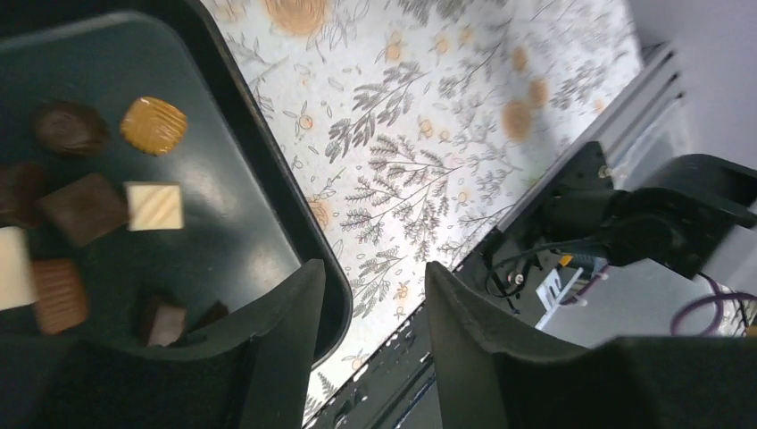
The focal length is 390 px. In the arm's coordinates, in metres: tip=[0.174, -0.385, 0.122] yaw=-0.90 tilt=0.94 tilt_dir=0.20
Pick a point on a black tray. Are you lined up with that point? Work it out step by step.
Black tray: pixel (95, 53)
Going straight down, the gripper lands at: (281, 237)
Gap right in the picture ≈ -0.095 m
Gap up in the picture ≈ 0.099 m
Picture right, in the arm's axes = (cos(yaw), sin(yaw)) = (cos(-0.90), sin(-0.90)) = (0.622, -0.783)
Picture up, in the arm's axes = (-sin(yaw), cos(yaw)) = (0.783, 0.622)
Move = gap right × picture right + gap up × picture up = -0.095 × (0.622, -0.783) + 0.099 × (0.783, 0.622) = (0.018, 0.136) m
New position = tip + move = (0.174, -0.385) + (0.018, 0.136) = (0.192, -0.249) m
Distance to move = √(0.018² + 0.136²) = 0.137 m
Lined up (within 0.02 m)? 0.137 ≥ 0.02, so no
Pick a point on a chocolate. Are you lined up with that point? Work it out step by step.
Chocolate: pixel (85, 207)
Going straight down, the gripper lands at: (281, 237)
Gap right in the picture ≈ -0.101 m
Gap up in the picture ≈ 0.021 m
Picture right, in the arm's axes = (cos(yaw), sin(yaw)) = (cos(-0.90), sin(-0.90)) = (0.622, -0.783)
Picture up, in the arm's axes = (-sin(yaw), cos(yaw)) = (0.783, 0.622)
Move = gap right × picture right + gap up × picture up = -0.101 × (0.622, -0.783) + 0.021 × (0.783, 0.622) = (-0.046, 0.092) m
New position = tip + move = (0.174, -0.385) + (-0.046, 0.092) = (0.128, -0.293) m
Distance to move = √((-0.046)² + 0.092²) = 0.103 m
Lined up (within 0.02 m)? 0.103 ≥ 0.02, so no
